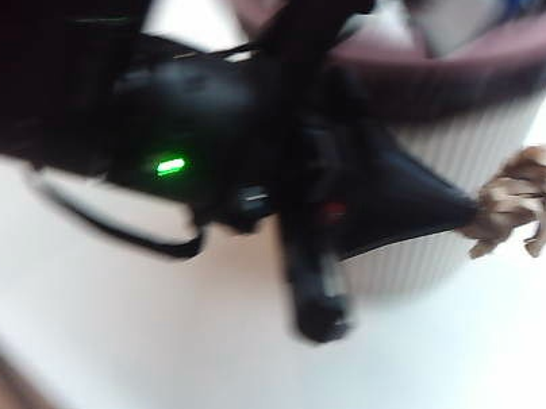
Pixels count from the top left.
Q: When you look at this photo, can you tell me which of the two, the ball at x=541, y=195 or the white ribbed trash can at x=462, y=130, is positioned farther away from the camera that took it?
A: white ribbed trash can
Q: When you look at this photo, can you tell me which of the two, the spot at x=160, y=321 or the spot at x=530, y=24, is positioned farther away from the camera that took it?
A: spot at x=160, y=321
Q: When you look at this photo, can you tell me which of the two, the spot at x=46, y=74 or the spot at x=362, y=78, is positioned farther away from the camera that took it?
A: spot at x=362, y=78
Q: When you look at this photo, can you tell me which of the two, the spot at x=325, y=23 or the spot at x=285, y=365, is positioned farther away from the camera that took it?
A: spot at x=285, y=365
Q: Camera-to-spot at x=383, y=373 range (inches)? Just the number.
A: 18.6
